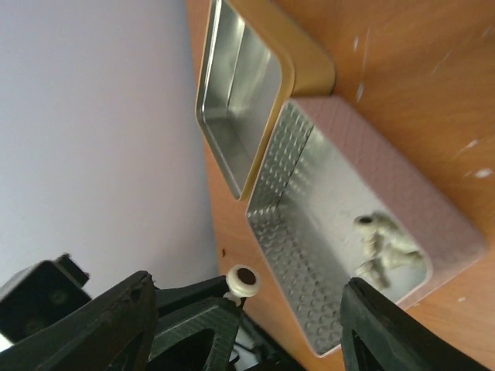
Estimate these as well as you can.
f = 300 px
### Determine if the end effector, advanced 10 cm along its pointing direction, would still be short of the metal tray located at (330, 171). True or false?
true

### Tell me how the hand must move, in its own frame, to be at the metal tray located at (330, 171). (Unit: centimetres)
7.5 cm right, then 5.1 cm down, then 19.3 cm forward

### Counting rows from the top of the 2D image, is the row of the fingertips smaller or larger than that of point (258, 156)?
larger

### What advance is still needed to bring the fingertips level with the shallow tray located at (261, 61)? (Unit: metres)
0.334 m

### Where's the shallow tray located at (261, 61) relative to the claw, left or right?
right

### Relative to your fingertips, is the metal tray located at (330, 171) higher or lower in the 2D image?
higher

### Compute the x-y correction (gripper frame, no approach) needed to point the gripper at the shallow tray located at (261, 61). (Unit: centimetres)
1.2 cm right, then 3.4 cm up

